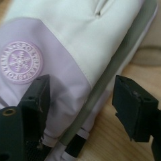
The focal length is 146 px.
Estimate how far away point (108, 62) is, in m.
0.11
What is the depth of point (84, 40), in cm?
11.1
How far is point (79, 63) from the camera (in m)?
0.11
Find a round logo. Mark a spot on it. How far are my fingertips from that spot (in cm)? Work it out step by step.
Where the fingertips would meet: pixel (78, 88), depth ≈ 11.2 cm
Round logo: pixel (20, 62), depth ≈ 11.0 cm
Ahead = object depth − fingertip depth = 11.0 − 11.2 = -0.2 cm
Right of the fingertips ≈ -4.4 cm
Down from the fingertips ≈ -2.0 cm
Total distance = √(ahead² + right² + down²) = √((-0.2)² + (-4.4)² + (-2.0)²) = 4.8 cm
